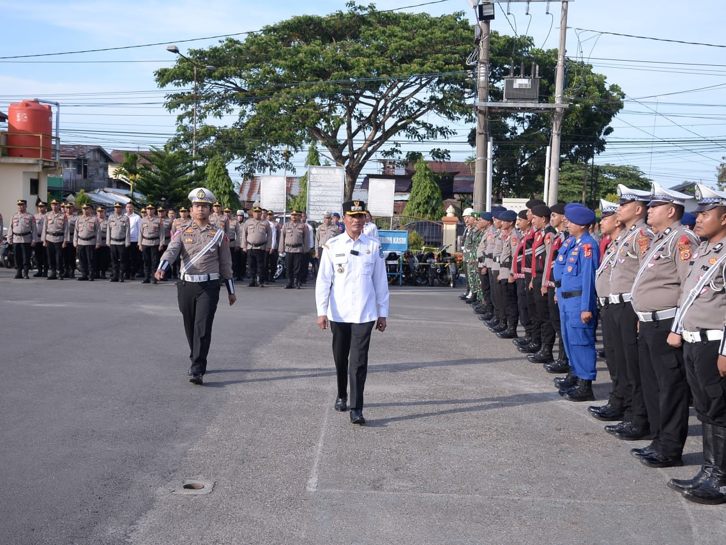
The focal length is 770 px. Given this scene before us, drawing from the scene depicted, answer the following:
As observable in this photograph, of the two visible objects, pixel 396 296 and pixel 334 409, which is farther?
pixel 396 296

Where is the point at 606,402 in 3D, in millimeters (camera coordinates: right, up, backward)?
(2514, -1346, -7907)

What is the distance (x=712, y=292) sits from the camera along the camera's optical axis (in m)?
5.06

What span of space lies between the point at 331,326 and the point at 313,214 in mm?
16109

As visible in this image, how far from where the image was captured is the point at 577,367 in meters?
7.95

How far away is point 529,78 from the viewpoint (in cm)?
2615

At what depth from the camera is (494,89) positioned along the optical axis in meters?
38.0

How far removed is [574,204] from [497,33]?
1181 inches

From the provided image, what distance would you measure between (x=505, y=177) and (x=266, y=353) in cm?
3639

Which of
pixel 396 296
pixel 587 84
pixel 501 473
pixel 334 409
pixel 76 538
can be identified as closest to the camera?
pixel 76 538

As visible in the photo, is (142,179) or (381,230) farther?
(142,179)

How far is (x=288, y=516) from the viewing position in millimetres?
4555

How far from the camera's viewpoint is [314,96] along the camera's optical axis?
1413 inches

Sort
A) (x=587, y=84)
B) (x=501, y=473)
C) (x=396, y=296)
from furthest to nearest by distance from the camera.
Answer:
(x=587, y=84), (x=396, y=296), (x=501, y=473)

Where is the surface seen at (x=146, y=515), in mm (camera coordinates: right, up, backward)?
(-1275, -1432, -4509)

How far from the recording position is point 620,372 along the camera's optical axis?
687cm

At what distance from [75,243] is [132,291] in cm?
348

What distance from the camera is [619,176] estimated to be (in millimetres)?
51479

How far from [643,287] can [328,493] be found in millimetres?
2918

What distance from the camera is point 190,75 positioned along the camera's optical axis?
37.3 m

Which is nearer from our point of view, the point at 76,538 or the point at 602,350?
the point at 76,538

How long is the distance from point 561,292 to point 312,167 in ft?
52.4

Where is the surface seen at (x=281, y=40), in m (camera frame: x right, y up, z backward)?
(-3.97, 11.34, -37.47)
